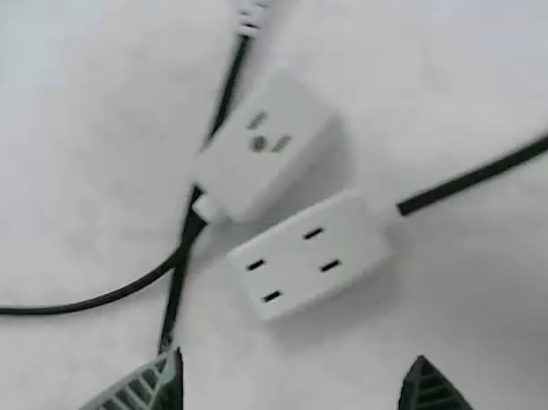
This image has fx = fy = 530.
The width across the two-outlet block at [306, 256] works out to 2.7 cm.
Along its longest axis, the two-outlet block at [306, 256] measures 4.7 cm.
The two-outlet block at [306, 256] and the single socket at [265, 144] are 3.9 cm apart.
